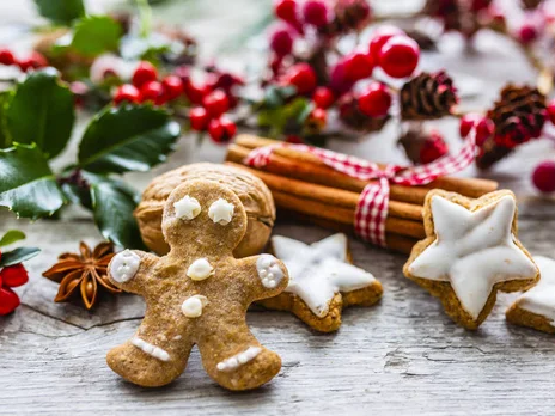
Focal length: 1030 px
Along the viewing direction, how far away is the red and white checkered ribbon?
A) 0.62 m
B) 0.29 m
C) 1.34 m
B

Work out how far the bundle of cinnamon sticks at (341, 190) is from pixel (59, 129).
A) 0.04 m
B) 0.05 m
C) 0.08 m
C

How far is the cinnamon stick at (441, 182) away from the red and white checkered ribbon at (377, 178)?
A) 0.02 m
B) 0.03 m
A

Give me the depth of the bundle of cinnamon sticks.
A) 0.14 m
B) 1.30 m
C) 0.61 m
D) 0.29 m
D

